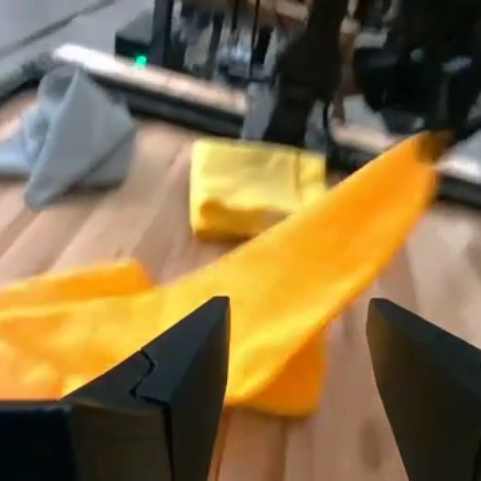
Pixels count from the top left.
Which direction and how far sideways to align the fingertips with the grey towel at (66, 127), in millimeters? A rough figure will do.
Answer: Just about 219 mm left.
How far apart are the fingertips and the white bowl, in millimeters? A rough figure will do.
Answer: I can't see the white bowl here.
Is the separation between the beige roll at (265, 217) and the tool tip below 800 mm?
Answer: No beige roll in view, so I can't say.
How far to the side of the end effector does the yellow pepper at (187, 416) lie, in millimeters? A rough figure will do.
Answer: The camera can't see the yellow pepper from here.
